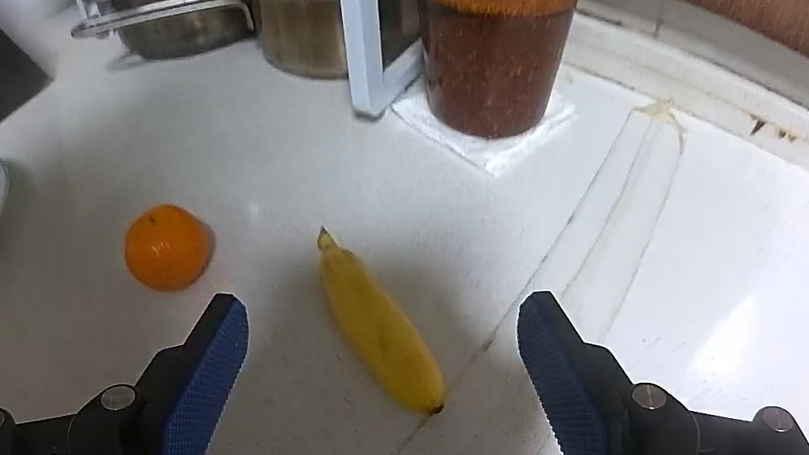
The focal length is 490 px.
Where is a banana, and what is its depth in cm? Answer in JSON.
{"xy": [372, 323], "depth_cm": 19.9}
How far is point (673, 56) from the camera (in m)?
0.328
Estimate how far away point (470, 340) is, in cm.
21.8
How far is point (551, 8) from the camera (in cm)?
25.2
